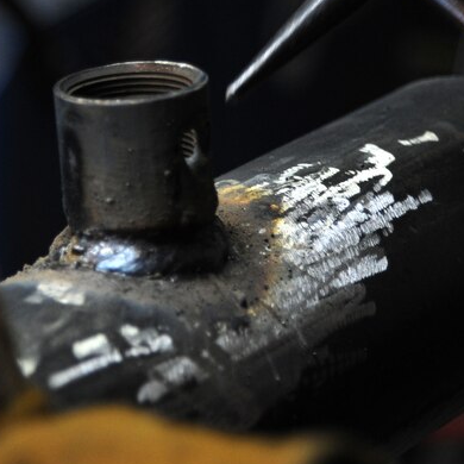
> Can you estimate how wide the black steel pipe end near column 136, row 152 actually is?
4.1 centimetres.
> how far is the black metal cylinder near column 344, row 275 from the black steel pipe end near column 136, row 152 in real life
6.5 centimetres.
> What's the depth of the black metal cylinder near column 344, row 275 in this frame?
54.9 centimetres.
